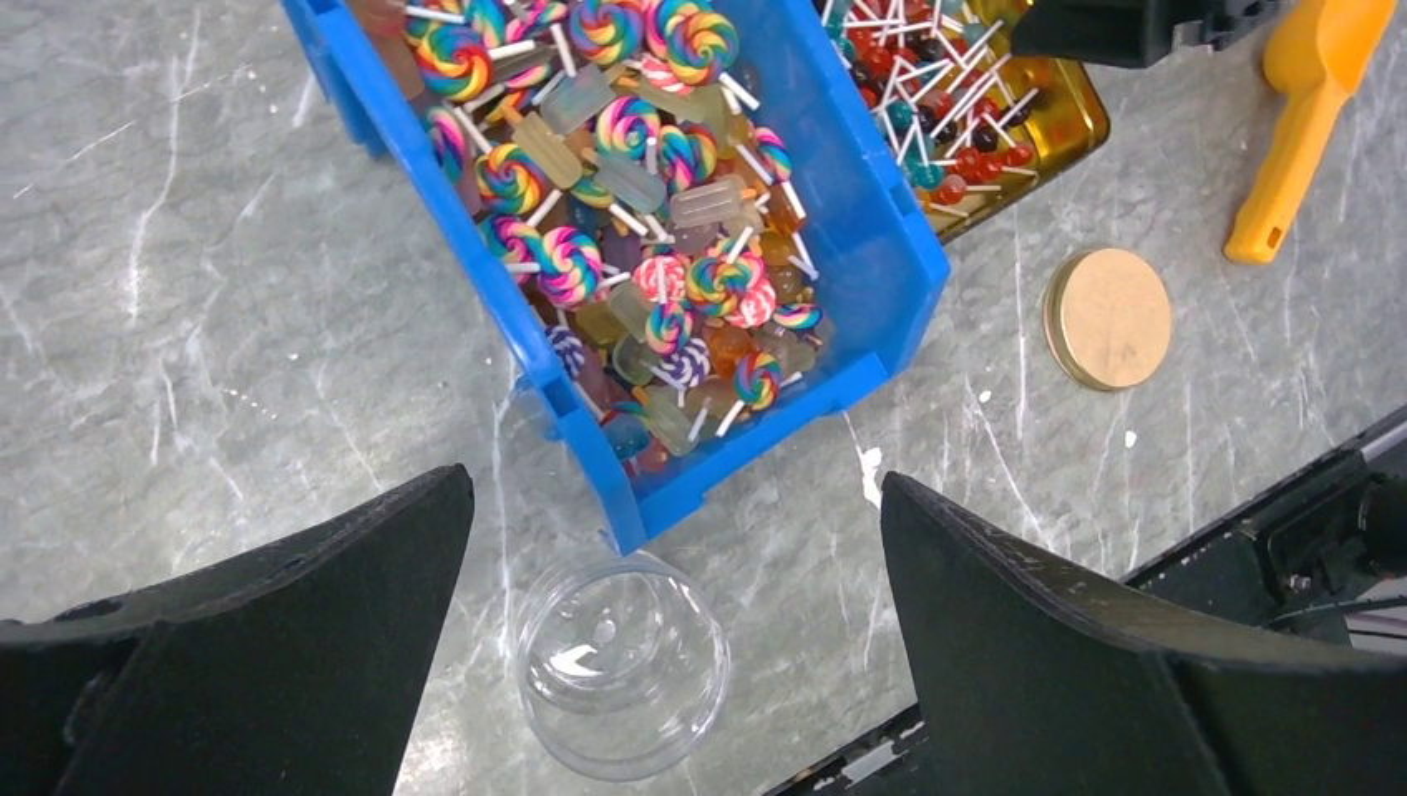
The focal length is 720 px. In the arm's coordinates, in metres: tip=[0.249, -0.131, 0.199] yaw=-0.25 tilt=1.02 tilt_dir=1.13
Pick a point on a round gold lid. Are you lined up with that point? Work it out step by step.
Round gold lid: at (1105, 297)
Spot straight below the gripper: (607, 481)
Error right in the image ≈ 0.304 m
Error up in the image ≈ 0.108 m
Image right, in the arm's axes = (cos(yaw), sin(yaw)) = (cos(-0.25), sin(-0.25)) = (0.969, -0.247)
Image up, in the arm's axes = (-sin(yaw), cos(yaw)) = (0.247, 0.969)
Move = error right · image right + error up · image up = 0.304 · (0.969, -0.247) + 0.108 · (0.247, 0.969) = (0.321, 0.030) m
Goal = tip + move = (0.249, -0.131) + (0.321, 0.030) = (0.570, -0.101) m
Length of the move = √(0.321² + 0.030²) = 0.322 m
Lined up (within 0.02 m)? 0.322 ≥ 0.02, so no
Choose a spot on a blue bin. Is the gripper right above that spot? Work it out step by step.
Blue bin: at (881, 264)
Spot straight below the gripper: (607, 481)
Error right in the image ≈ 0.108 m
Error up in the image ≈ 0.085 m
Image right, in the arm's axes = (cos(yaw), sin(yaw)) = (cos(-0.25), sin(-0.25)) = (0.969, -0.247)
Image up, in the arm's axes = (-sin(yaw), cos(yaw)) = (0.247, 0.969)
Move = error right · image right + error up · image up = 0.108 · (0.969, -0.247) + 0.085 · (0.247, 0.969) = (0.126, 0.056) m
Goal = tip + move = (0.249, -0.131) + (0.126, 0.056) = (0.375, -0.075) m
Length of the move = √(0.126² + 0.056²) = 0.138 m
Lined up (within 0.02 m)? 0.138 ≥ 0.02, so no
